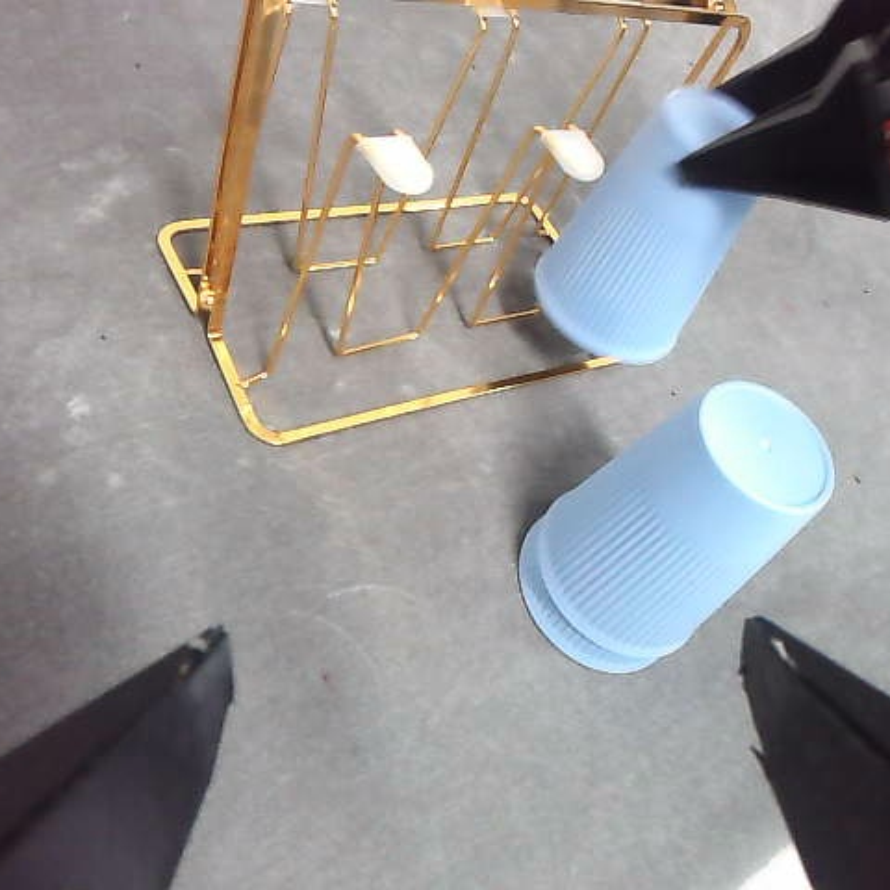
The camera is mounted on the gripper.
The forward distance from the fingertips along the gripper's axis to the blue cup near 642,551 is 180 mm.
Relative to the end effector, the blue cup near 642,551 falls on the right.
